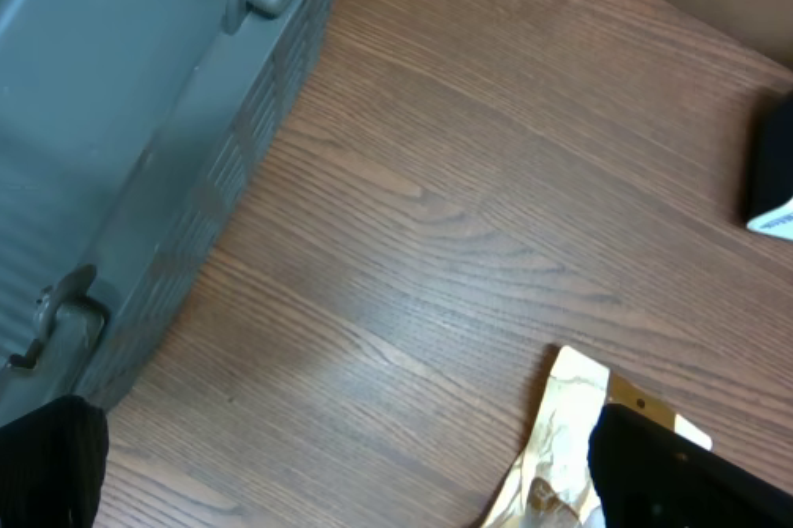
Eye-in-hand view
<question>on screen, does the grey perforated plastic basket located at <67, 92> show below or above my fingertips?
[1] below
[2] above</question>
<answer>2</answer>
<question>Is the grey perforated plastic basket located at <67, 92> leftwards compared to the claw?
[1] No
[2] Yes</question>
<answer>2</answer>
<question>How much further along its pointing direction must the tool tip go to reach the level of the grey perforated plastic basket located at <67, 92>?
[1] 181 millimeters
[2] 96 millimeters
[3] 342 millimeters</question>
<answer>3</answer>
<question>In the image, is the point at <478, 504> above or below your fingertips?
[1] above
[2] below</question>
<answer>2</answer>
